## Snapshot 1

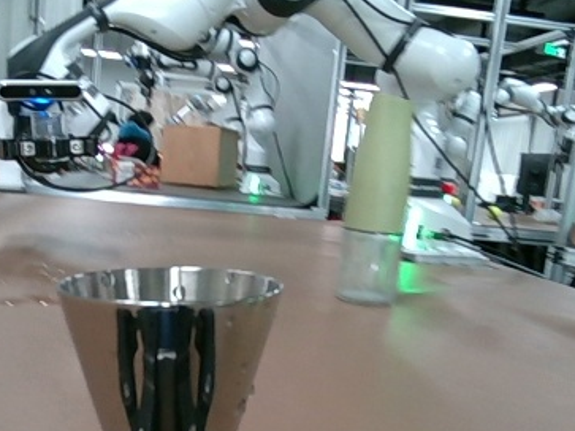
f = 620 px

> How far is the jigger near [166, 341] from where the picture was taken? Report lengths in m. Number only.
0.108
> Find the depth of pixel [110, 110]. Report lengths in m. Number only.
0.909
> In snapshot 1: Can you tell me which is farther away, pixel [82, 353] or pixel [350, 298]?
pixel [350, 298]
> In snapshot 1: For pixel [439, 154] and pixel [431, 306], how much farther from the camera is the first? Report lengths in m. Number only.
0.443
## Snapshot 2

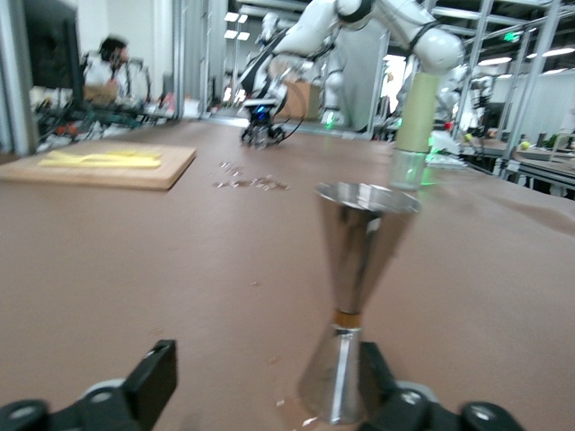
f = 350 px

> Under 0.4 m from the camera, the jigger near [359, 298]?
yes
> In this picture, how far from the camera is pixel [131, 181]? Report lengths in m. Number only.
0.531
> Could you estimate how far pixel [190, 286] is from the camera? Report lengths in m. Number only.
0.284
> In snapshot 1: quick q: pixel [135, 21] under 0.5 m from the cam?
no
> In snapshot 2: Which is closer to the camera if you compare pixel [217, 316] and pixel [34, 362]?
pixel [34, 362]
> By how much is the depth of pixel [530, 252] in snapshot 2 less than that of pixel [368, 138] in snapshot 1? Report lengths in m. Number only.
0.262
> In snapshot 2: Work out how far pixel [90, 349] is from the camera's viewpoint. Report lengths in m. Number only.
0.204
